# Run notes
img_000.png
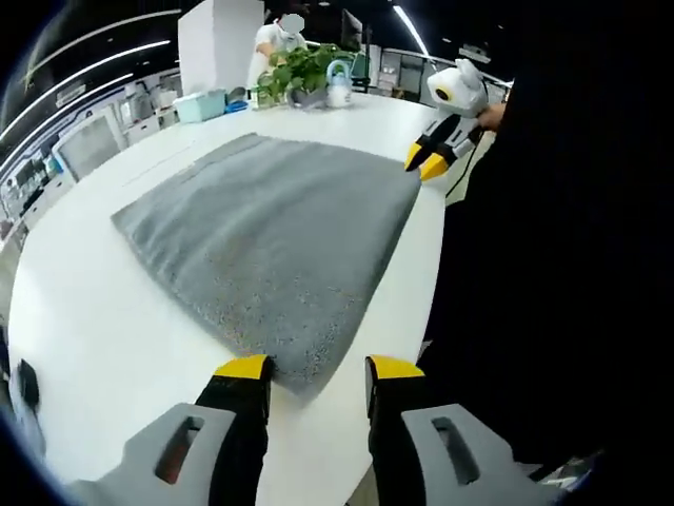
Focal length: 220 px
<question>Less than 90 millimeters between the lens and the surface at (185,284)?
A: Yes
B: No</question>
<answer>B</answer>
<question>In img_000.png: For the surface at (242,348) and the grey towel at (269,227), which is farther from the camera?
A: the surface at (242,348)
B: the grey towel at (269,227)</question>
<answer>B</answer>
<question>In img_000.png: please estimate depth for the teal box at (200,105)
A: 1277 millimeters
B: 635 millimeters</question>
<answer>B</answer>
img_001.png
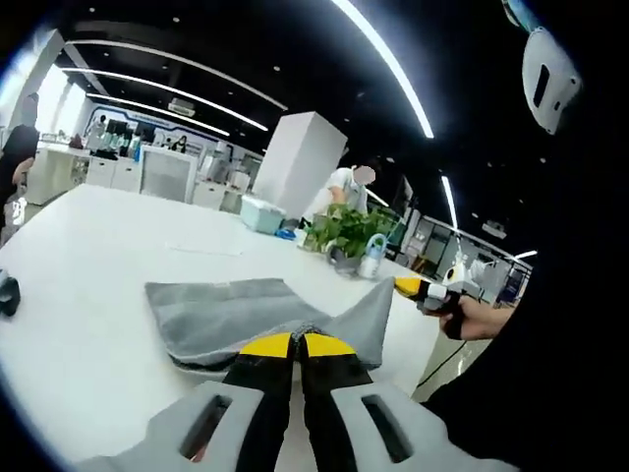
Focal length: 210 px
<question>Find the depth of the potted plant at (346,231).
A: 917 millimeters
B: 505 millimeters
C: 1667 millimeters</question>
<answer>A</answer>
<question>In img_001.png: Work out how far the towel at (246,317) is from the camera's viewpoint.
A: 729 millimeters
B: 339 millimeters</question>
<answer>B</answer>
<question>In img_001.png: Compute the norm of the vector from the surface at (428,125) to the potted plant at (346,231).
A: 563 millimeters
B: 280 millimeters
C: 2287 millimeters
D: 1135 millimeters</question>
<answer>C</answer>
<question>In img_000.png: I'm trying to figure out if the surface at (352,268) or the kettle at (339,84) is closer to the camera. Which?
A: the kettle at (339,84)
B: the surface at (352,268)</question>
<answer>B</answer>
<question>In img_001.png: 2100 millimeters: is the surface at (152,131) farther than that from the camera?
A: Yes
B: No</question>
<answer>A</answer>
